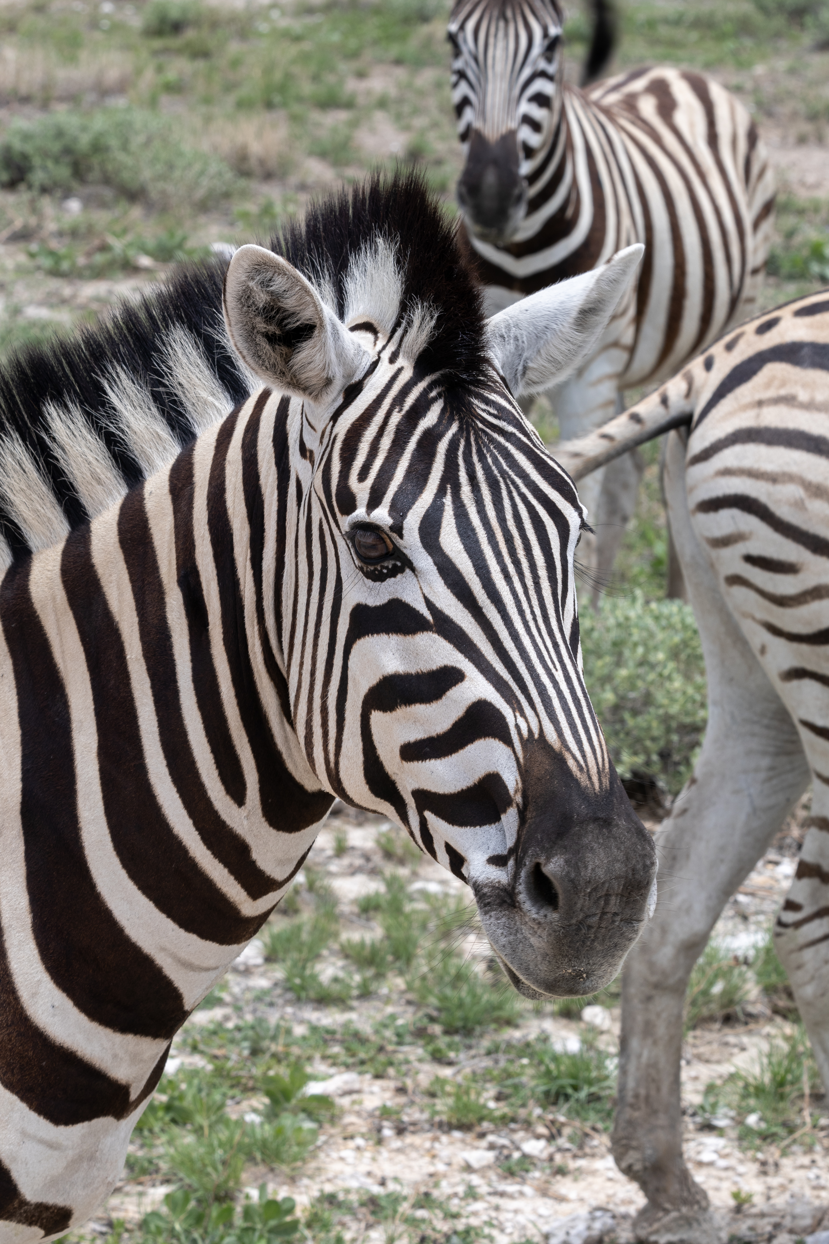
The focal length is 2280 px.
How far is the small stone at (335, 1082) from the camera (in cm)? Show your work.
Endpoints: (303, 1093), (360, 1079)
Physical size ≈ 18.3 cm
Apparent size = √((360 - 303)² + (1093 - 1079)²) = 59 px
Distance from the camera = focal length × physical size / apparent size = 2280 × 18.3 / 59 = 707.2 cm
